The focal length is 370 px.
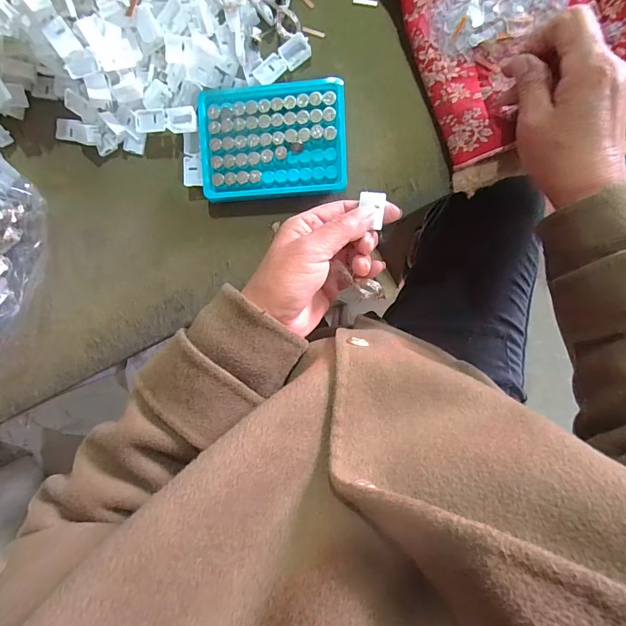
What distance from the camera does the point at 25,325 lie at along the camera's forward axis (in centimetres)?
37.5

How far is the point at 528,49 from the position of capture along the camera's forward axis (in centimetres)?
27.1

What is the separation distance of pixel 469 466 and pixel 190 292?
28.6 cm

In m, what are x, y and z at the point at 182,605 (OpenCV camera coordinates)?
(-0.053, 0.119, 0.151)

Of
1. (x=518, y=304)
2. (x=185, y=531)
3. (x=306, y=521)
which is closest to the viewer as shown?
(x=185, y=531)

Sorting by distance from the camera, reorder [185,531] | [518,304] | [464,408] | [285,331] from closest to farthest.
[185,531] < [464,408] < [285,331] < [518,304]

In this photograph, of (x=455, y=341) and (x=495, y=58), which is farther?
(x=455, y=341)

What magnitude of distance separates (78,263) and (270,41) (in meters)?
0.280

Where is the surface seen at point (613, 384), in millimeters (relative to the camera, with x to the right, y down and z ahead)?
(211, 50, 262)

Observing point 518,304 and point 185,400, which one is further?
point 518,304

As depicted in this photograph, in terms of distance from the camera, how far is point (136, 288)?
370 mm

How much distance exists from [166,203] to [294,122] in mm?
144

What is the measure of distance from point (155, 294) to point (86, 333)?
8.3 cm

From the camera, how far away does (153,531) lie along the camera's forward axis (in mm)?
162

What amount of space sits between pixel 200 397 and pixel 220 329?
0.048 metres

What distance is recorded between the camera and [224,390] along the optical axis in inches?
10.07

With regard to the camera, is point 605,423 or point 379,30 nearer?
point 605,423

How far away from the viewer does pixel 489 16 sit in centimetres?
30.6

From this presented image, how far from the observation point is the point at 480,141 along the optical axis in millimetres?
313

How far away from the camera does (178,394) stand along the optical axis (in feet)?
0.839

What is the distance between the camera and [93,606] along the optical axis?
14.0cm

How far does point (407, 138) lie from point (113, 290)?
317 mm

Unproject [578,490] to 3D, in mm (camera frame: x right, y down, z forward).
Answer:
(116, 78, 163)
